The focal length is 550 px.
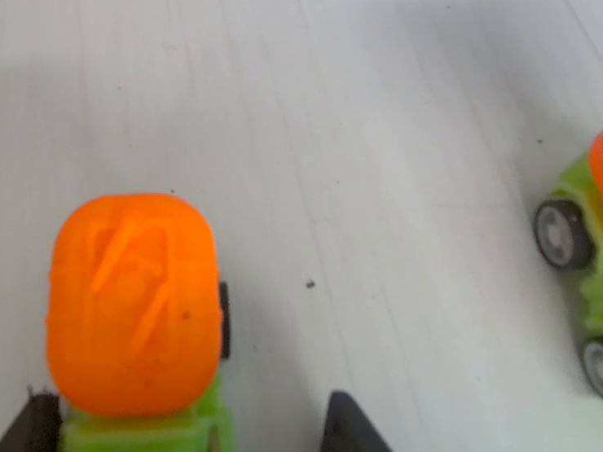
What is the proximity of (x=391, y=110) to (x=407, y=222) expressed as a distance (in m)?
0.026

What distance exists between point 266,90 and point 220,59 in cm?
1.4

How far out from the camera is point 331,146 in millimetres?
129

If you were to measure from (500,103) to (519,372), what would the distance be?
5.6 cm

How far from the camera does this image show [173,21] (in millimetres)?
132

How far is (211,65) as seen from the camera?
130 millimetres

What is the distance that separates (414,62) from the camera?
13.9cm

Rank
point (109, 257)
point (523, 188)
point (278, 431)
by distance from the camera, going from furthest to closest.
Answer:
point (523, 188), point (278, 431), point (109, 257)

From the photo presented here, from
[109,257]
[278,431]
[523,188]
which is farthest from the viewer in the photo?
[523,188]

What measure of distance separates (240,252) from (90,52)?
2.36 inches

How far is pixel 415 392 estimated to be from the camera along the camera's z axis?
0.116 meters

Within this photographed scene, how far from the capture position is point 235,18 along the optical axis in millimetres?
135

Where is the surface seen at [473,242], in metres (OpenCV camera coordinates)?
(0.034, 0.002, 0.127)

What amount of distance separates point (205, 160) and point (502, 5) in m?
0.088

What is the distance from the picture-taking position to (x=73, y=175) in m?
0.116

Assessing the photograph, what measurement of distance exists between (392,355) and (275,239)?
0.098ft

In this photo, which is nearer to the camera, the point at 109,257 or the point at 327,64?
the point at 109,257

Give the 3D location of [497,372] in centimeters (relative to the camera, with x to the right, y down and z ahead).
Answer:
(3.5, 2.4, 12.0)

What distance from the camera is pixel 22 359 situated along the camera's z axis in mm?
104

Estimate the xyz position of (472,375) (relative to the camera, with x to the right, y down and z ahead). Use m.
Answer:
(0.030, 0.025, 0.119)

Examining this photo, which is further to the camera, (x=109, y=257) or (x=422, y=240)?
(x=422, y=240)

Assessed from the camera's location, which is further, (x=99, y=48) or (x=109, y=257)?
(x=99, y=48)

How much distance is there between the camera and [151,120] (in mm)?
123
